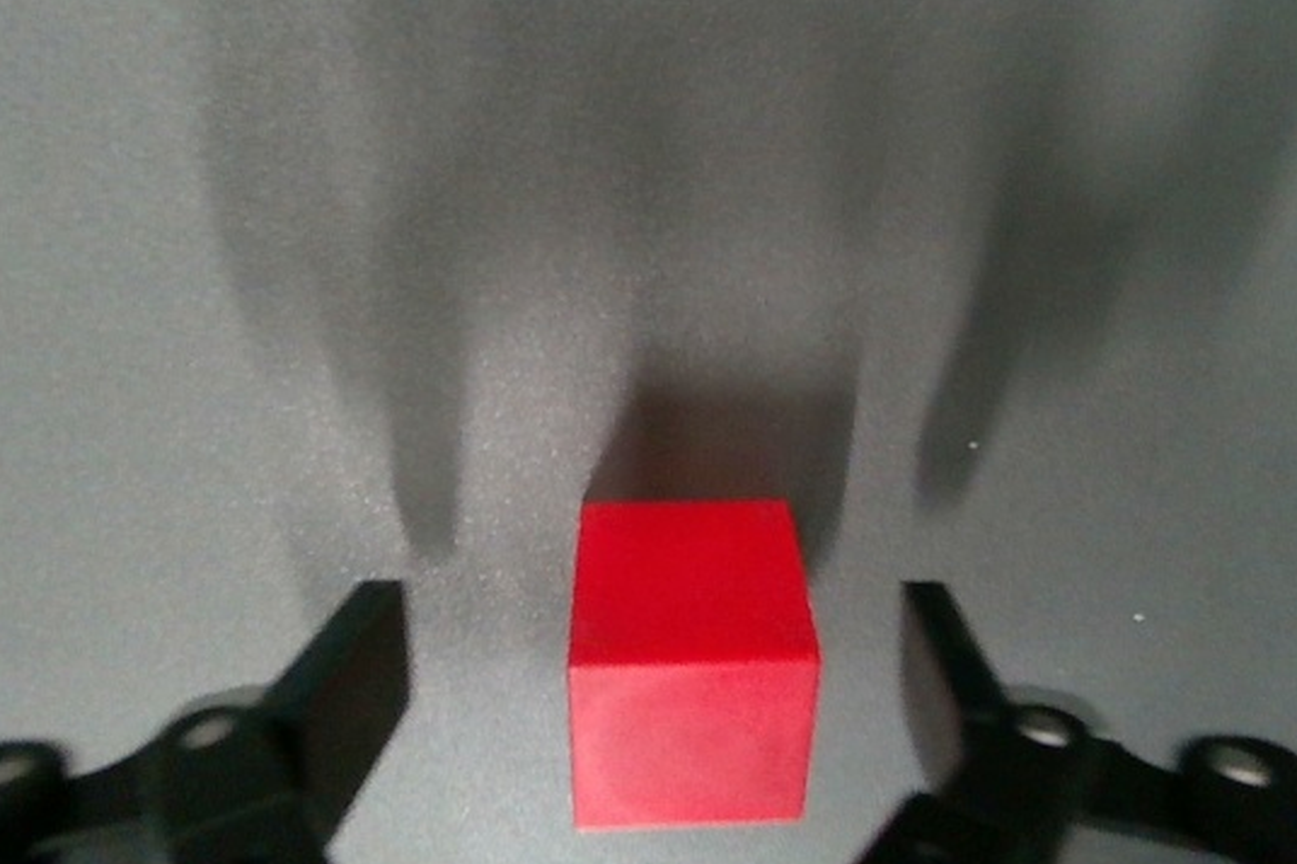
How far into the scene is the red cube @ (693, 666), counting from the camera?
5.0in.
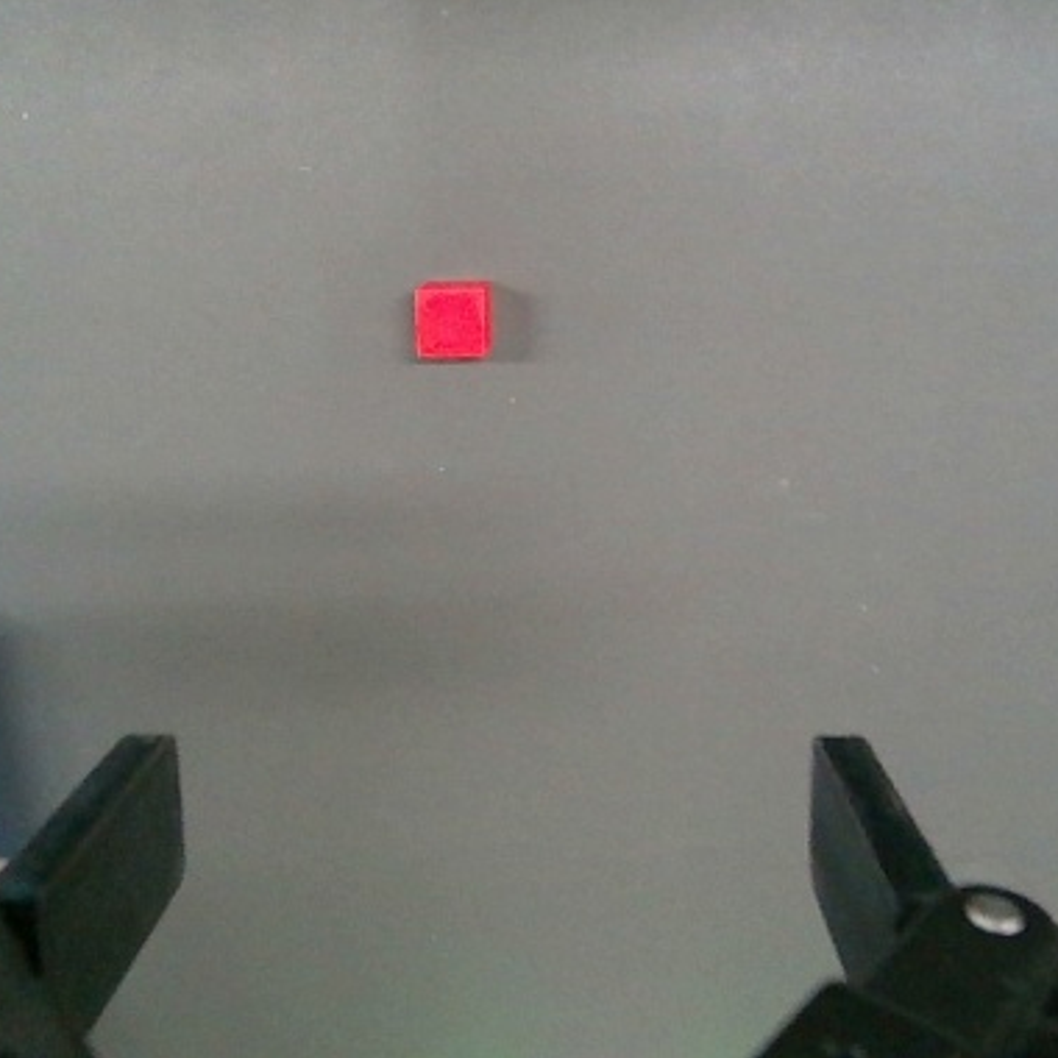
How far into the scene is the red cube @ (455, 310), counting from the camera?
21.9in.
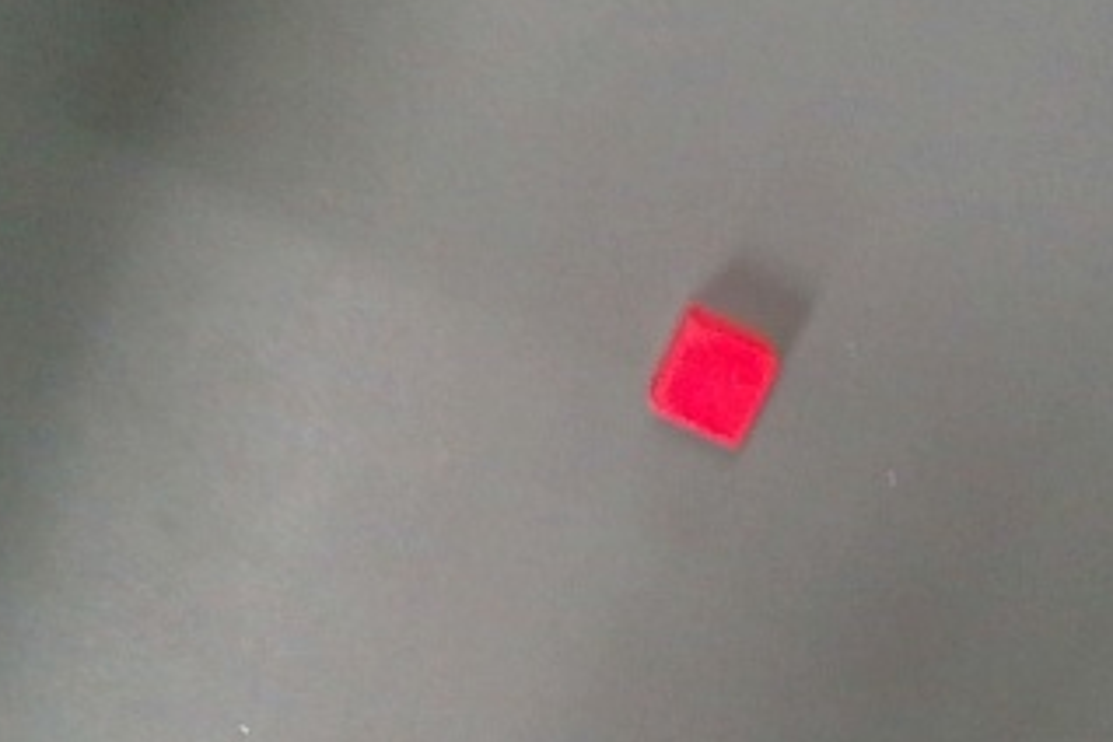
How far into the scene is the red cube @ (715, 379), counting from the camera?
19.8in.
